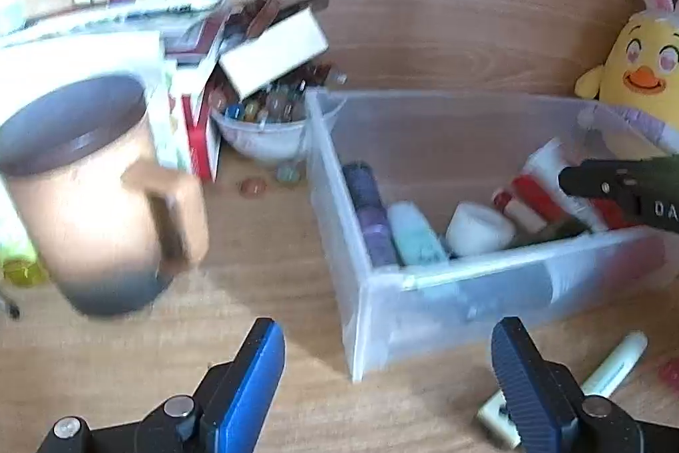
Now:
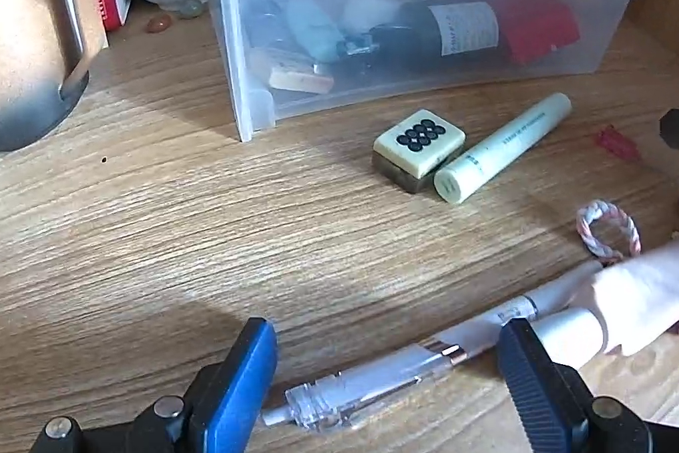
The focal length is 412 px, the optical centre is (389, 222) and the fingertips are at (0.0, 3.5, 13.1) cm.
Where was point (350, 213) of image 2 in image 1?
out of view
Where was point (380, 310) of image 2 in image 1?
out of view
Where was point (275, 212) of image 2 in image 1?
out of view
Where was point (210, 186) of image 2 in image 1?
[324, 428]
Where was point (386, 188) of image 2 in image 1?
[483, 445]
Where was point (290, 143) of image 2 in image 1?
[398, 387]
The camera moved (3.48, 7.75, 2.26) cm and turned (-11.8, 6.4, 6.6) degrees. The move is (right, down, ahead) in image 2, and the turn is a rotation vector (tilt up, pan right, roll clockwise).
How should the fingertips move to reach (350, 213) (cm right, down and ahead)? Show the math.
Match in image 1: out of view, so can't triangulate
Estimated depth: about 16.0 cm
Right of the camera = (x - centre x) * depth / focal length = (350 - 389) * 16.0 / 412 = -1.5 cm
Down from the camera = (y - centre y) * depth / focal length = (213 - 222) * 16.0 / 412 = -0.3 cm
Offset = (right, down, depth) - fingertips = (-1.5, -0.3, 16.0) - (0.0, 3.5, 13.1) = (-1.5, -3.8, 2.9) cm
Between the fingers? no
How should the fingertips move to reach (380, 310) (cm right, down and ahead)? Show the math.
Match in image 1: out of view, so can't triangulate
Estimated depth: about 13.6 cm
Right of the camera = (x - centre x) * depth / focal length = (380 - 389) * 13.6 / 412 = -0.3 cm
Down from the camera = (y - centre y) * depth / focal length = (310 - 222) * 13.6 / 412 = 2.9 cm
Offset = (right, down, depth) - fingertips = (-0.3, 2.9, 13.6) - (0.0, 3.5, 13.1) = (-0.3, -0.6, 0.5) cm
Between the fingers? maybe
